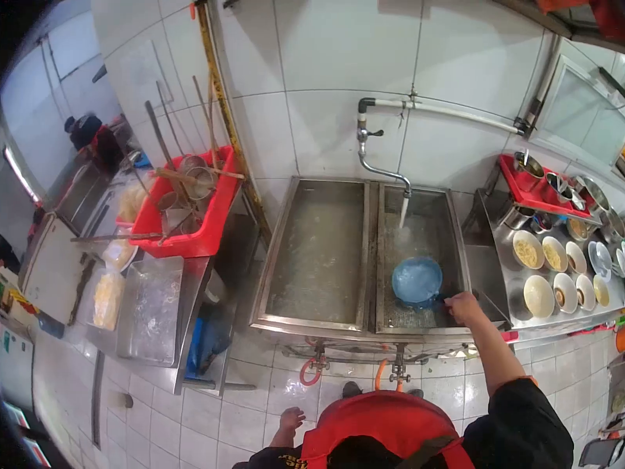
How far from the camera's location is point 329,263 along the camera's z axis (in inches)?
29.32

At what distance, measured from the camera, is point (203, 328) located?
91.2 centimetres

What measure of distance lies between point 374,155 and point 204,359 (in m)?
1.044

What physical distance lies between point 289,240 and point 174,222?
0.400 m

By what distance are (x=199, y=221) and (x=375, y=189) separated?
2.064 ft

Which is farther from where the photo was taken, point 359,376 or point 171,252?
point 359,376

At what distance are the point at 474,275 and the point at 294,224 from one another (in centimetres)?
74.3

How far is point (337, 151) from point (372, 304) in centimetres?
54.9

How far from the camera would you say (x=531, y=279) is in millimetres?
513

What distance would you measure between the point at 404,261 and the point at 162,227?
843mm

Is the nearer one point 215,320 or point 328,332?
point 328,332

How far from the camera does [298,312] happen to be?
2.205 feet

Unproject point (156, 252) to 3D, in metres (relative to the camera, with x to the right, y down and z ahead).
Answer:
(-0.509, 0.052, 0.660)

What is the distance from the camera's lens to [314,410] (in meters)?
1.085

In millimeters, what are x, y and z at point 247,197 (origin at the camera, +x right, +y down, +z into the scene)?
(-291, -164, 1042)

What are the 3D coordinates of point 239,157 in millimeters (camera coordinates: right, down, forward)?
(-288, -297, 869)

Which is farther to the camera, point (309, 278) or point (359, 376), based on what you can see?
point (359, 376)

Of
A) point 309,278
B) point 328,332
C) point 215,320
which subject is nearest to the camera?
point 328,332

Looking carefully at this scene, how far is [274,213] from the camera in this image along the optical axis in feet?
3.938

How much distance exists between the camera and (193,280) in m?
0.683

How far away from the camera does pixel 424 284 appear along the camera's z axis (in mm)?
686

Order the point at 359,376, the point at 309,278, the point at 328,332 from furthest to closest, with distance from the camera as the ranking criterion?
the point at 359,376 > the point at 309,278 > the point at 328,332

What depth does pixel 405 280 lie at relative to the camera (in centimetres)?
70.9
